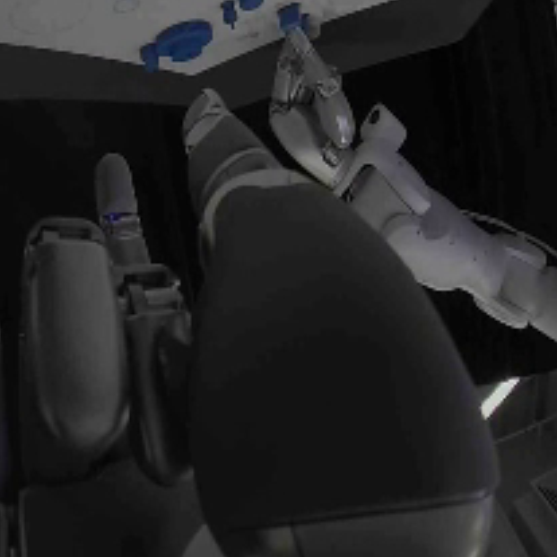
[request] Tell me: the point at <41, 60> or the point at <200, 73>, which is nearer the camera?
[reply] point at <41, 60>
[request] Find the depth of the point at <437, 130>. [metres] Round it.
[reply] 1.3
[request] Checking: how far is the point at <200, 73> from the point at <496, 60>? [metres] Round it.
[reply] 1.3
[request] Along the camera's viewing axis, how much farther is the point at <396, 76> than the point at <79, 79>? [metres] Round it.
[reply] 0.9
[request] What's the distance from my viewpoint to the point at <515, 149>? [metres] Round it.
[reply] 1.3
